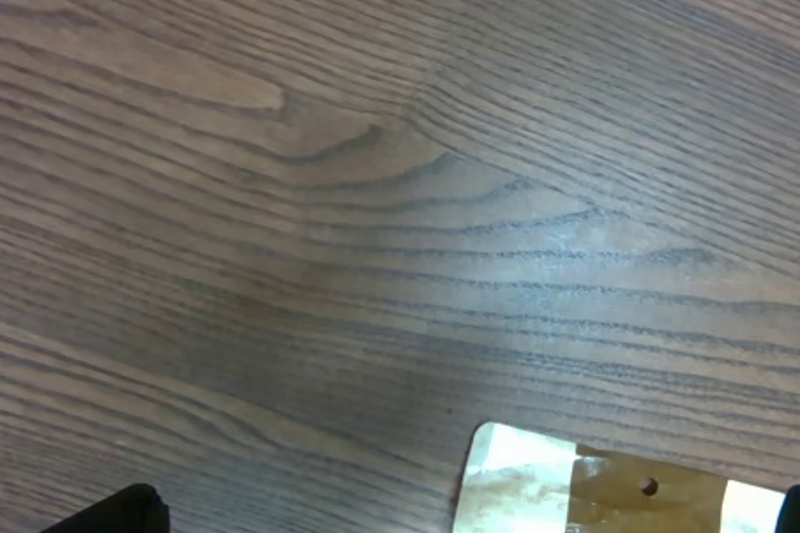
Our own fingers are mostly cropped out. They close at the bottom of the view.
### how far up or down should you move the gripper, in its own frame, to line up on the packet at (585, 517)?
down: 11.4 centimetres

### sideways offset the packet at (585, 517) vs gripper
right: 5.3 centimetres

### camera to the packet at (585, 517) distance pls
~24.6 centimetres

